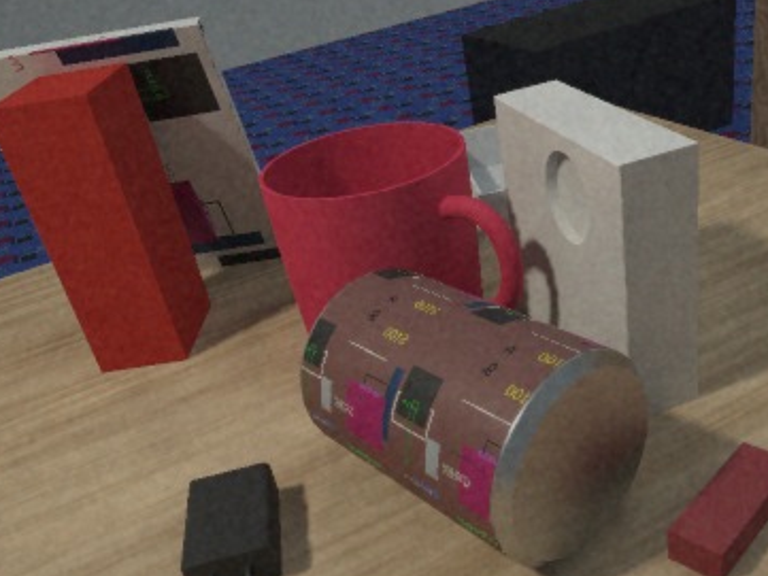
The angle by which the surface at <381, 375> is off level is 47 deg.
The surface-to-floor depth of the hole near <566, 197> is 0.2 inches.
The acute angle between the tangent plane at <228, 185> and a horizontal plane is 71 deg.
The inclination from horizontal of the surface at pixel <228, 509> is 0 deg.
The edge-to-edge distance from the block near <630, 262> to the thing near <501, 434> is 1.0 inches.
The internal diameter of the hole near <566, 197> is 1.5 inches.
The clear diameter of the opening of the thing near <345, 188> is 3.7 inches.
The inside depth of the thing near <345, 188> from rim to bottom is 3.4 inches.
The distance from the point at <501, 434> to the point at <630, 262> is 3.7 inches.
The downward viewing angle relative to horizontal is 27 deg.
